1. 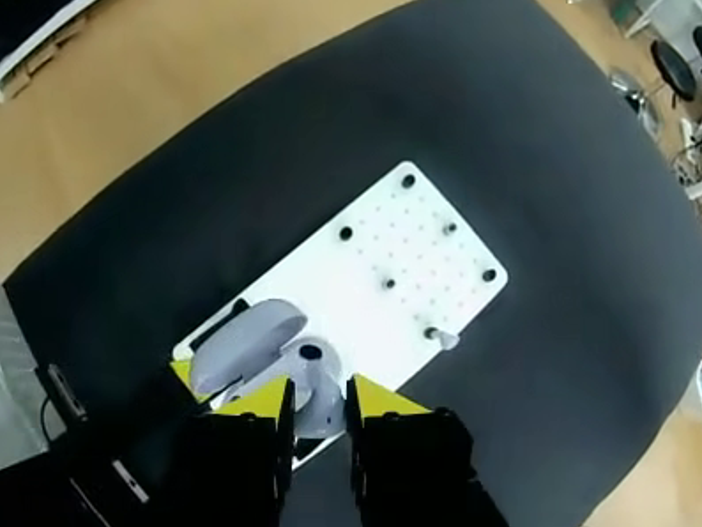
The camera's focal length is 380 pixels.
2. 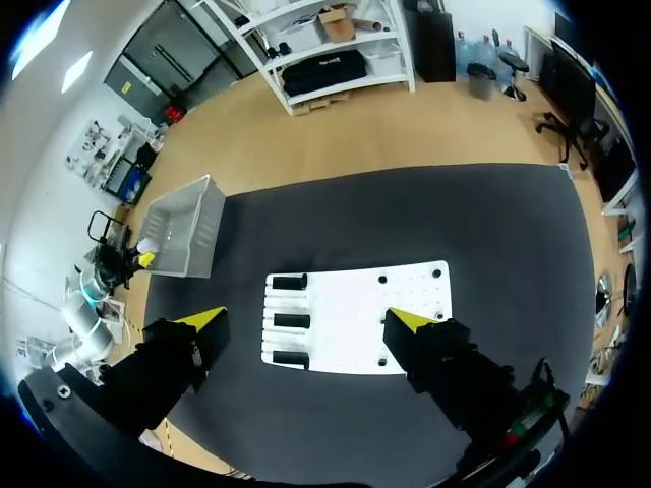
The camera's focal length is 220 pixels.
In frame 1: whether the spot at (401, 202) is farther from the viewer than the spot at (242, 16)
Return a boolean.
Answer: false
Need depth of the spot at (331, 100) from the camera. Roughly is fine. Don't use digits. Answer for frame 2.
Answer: one thousand six hundred twenty-nine millimetres
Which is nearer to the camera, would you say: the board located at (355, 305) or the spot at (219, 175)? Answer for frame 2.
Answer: the board located at (355, 305)
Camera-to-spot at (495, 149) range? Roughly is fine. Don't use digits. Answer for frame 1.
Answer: three hundred seventy-nine millimetres
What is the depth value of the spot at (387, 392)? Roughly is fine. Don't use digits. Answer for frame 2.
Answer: two hundred thirty-seven millimetres
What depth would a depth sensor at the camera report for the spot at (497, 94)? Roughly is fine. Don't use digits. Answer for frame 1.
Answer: three hundred ninety-one millimetres
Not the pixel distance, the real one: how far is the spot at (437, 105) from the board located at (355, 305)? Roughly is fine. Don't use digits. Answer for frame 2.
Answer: one thousand seven hundred seventeen millimetres
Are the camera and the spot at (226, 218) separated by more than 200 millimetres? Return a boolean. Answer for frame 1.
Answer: true
